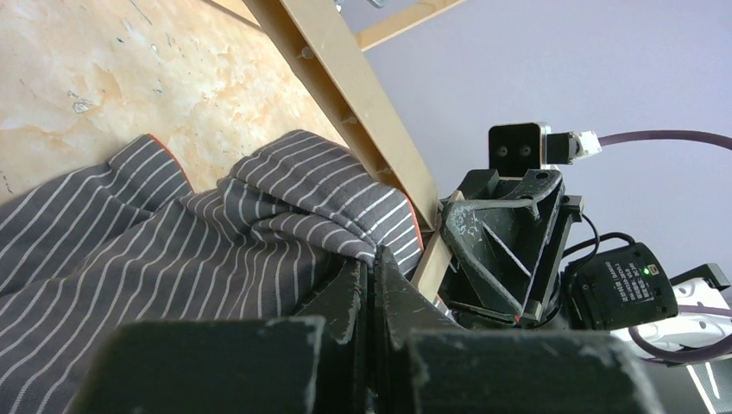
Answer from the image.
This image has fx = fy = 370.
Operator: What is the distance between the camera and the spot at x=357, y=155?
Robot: 0.142 m
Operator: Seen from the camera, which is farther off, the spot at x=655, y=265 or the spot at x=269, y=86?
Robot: The spot at x=269, y=86
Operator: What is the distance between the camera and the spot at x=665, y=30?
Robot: 0.546 m
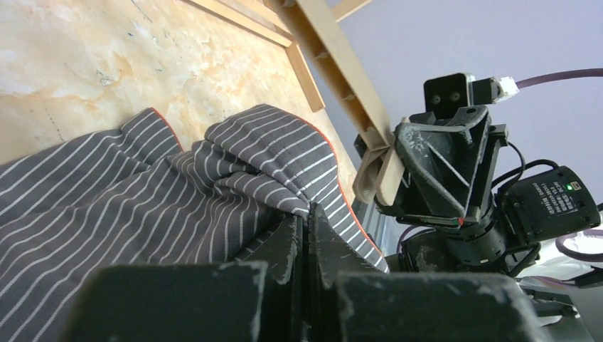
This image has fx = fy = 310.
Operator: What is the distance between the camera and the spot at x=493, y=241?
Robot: 0.285 m
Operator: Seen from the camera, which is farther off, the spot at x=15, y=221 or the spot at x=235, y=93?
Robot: The spot at x=235, y=93
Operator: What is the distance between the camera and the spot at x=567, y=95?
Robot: 0.563 m
